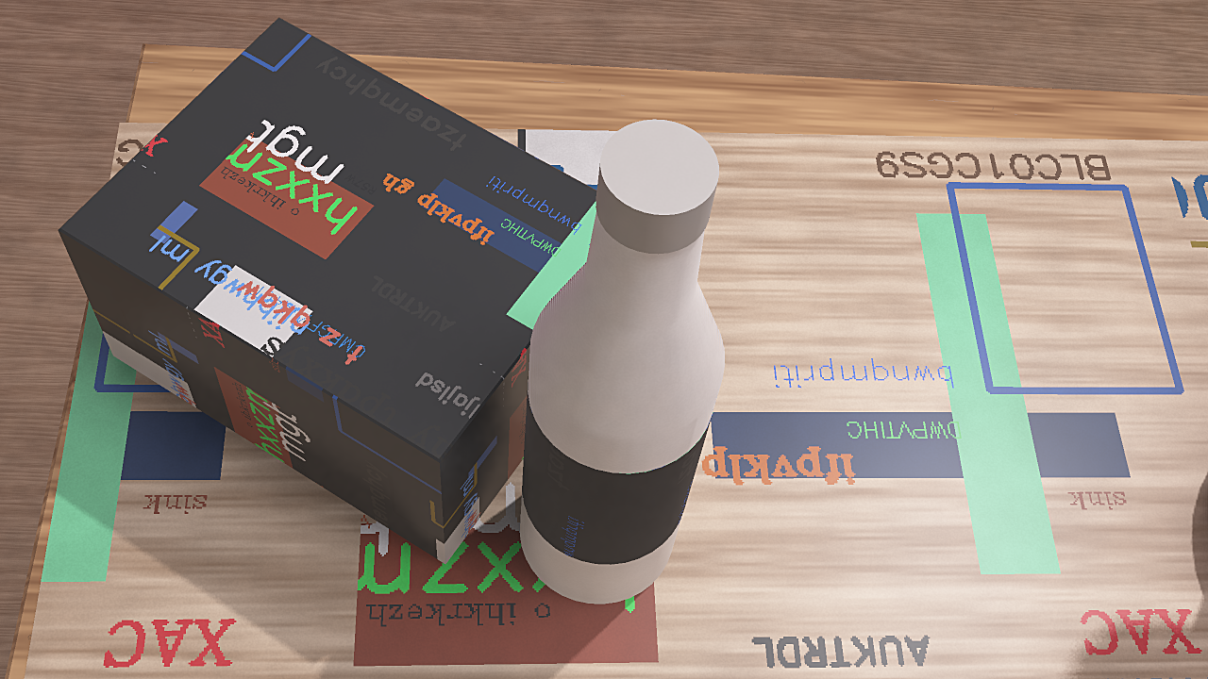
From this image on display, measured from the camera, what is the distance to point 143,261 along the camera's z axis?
0.50 metres

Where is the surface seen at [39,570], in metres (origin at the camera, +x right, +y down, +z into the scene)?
(-0.210, 0.086, 0.535)

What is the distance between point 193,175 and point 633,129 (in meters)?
0.22

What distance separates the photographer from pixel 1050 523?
0.57 meters

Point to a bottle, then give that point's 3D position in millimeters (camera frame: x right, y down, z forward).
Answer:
[624,374], at (6, 10, 409)

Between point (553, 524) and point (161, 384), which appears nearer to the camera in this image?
point (553, 524)

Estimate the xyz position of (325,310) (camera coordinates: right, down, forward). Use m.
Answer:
(-0.096, -0.010, 0.495)

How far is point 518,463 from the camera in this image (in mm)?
568

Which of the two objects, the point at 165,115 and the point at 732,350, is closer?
the point at 732,350

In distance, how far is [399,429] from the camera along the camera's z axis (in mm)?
474

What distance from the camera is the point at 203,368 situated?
1.740 ft

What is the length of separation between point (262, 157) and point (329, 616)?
171 millimetres

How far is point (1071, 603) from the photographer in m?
0.56

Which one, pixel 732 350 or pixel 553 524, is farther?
pixel 732 350

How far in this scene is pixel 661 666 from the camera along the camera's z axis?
53.3cm

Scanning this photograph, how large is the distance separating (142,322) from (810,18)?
140.1 centimetres

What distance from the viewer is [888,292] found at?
62.5 cm

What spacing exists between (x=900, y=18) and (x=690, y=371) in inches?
59.02
